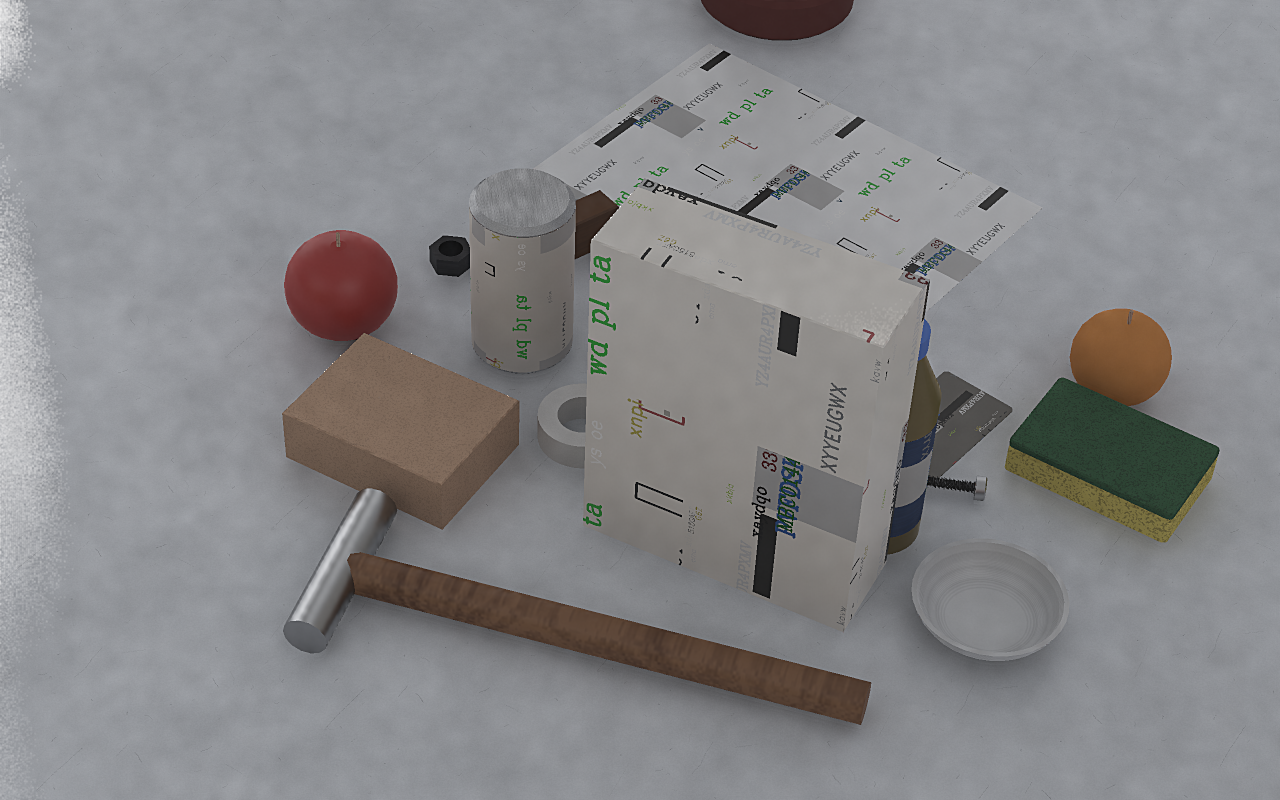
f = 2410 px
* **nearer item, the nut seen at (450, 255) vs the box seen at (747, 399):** The box.
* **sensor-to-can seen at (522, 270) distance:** 5 feet.
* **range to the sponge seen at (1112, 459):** 5 feet.
